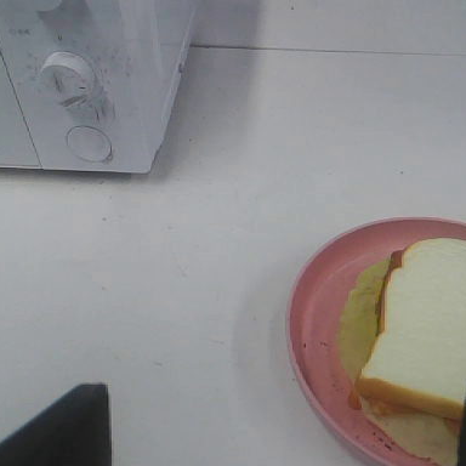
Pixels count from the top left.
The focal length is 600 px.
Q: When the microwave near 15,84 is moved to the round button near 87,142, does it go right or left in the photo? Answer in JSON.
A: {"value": "right"}
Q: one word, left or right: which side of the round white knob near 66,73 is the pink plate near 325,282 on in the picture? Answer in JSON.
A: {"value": "right"}
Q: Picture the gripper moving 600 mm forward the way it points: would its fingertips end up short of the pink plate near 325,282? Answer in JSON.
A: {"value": false}
